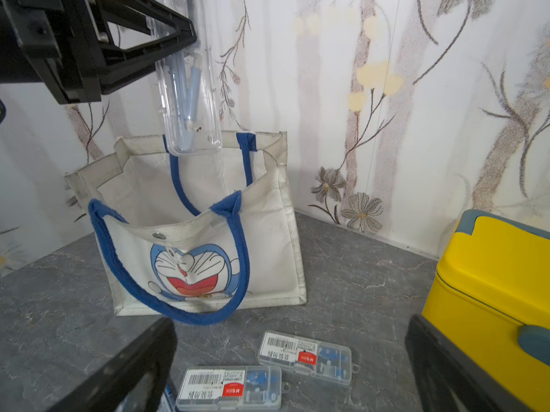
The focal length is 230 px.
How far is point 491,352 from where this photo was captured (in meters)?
0.245

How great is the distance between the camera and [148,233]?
0.792 ft

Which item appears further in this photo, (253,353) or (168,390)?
(253,353)

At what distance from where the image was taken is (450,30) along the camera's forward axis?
340 millimetres

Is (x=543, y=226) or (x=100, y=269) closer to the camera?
(x=543, y=226)

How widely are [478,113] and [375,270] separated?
0.304m

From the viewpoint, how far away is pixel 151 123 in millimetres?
719

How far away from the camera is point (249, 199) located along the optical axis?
10.71 inches

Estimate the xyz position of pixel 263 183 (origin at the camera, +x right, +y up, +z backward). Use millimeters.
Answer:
(-13, 26, -274)

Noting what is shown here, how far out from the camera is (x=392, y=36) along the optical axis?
387 mm

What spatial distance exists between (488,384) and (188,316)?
0.327 meters

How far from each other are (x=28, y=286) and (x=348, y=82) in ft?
2.388

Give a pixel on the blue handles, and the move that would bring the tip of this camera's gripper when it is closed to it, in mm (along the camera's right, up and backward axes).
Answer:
(180, 186), offset (-178, 83, -343)

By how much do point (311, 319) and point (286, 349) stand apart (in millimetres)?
69

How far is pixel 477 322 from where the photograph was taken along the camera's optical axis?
0.808 ft

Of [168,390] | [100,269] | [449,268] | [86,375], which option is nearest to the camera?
[449,268]

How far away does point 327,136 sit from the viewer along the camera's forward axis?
52.7 centimetres

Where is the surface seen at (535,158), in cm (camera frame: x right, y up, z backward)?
(40.1, 6.9, -33.4)

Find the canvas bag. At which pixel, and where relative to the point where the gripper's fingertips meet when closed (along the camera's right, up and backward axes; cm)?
(274,249), offset (-0.5, -0.9, -23.9)
